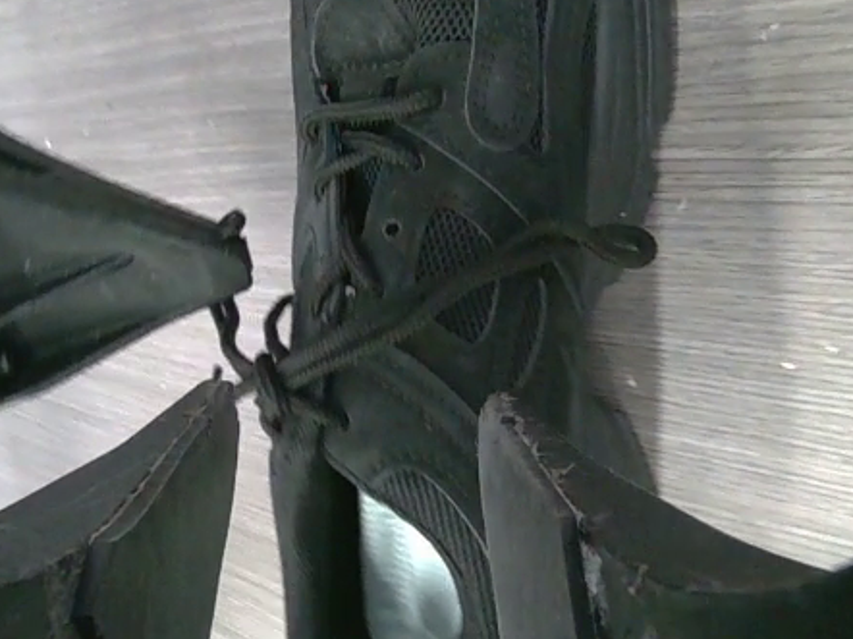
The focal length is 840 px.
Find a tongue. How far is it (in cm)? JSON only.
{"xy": [363, 45], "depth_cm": 19.9}
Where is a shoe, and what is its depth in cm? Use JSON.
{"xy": [483, 70], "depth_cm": 18.3}
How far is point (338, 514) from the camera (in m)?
0.228
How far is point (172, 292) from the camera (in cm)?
23.8
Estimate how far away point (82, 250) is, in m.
0.223
